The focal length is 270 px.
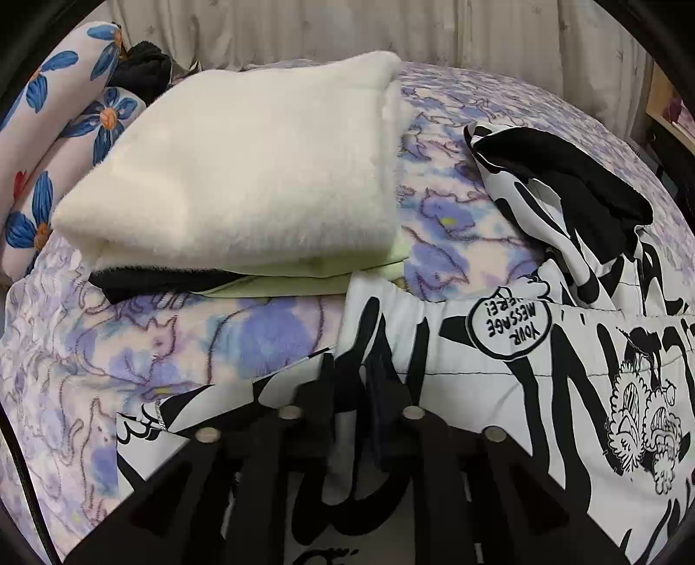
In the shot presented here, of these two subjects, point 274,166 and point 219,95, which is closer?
point 274,166

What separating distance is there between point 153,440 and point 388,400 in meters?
0.117

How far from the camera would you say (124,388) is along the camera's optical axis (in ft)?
0.403

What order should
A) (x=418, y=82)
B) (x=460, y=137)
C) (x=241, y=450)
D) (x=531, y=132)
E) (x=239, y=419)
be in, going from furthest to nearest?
(x=418, y=82) > (x=460, y=137) > (x=531, y=132) > (x=239, y=419) > (x=241, y=450)

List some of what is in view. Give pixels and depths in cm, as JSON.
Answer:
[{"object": "folded cream blanket", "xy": [243, 173], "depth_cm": 11.3}]

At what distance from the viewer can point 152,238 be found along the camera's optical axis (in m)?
0.124

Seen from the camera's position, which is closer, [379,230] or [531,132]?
[379,230]

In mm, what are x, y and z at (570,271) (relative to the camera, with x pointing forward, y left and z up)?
(134, -154, 16)

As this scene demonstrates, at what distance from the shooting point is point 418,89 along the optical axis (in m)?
0.356

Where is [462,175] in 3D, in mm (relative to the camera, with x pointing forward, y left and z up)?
(220, -111, 114)

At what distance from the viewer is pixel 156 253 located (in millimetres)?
128

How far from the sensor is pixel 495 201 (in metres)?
0.196

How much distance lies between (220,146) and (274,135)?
0.039 m

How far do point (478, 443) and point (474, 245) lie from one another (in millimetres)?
148

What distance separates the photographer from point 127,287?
0.508ft

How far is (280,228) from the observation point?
10.8 centimetres

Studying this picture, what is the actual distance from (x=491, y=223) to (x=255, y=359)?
0.641 ft

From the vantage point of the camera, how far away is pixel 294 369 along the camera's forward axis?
0.110m
